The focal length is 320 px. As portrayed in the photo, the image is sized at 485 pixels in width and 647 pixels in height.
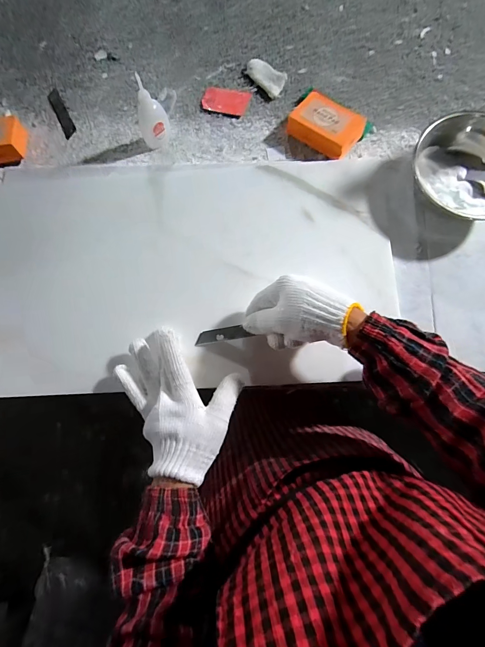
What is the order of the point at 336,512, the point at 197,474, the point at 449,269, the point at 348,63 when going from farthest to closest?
1. the point at 348,63
2. the point at 449,269
3. the point at 197,474
4. the point at 336,512

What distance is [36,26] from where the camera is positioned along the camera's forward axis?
534mm

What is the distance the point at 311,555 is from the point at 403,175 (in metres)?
0.472

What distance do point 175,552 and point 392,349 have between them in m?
0.266

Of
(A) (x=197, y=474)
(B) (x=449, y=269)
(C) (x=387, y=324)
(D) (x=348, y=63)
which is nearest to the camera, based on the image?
(C) (x=387, y=324)

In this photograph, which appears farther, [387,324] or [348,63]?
[348,63]

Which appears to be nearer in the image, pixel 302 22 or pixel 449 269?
pixel 449 269

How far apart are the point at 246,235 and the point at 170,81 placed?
12.10 inches

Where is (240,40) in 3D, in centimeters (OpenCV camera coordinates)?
(-0.2, -46.0, 51.9)

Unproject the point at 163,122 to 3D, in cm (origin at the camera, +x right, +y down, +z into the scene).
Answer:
(-11.5, -29.1, 46.1)

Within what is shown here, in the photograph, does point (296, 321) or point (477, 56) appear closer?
point (296, 321)

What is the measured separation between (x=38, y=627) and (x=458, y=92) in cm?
109.6

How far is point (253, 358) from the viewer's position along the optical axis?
40.3 cm

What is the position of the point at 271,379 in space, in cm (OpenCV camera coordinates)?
(3.6, 7.0, 39.8)

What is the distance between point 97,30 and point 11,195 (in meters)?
0.323

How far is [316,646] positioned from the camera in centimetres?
16.3

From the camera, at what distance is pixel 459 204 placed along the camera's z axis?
0.411 m

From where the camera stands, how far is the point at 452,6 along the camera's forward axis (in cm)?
52.2

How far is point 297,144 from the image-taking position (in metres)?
0.474

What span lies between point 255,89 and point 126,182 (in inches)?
9.90

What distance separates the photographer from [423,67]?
498 millimetres

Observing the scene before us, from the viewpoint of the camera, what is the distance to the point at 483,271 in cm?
42.0

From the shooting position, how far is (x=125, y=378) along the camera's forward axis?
381 mm
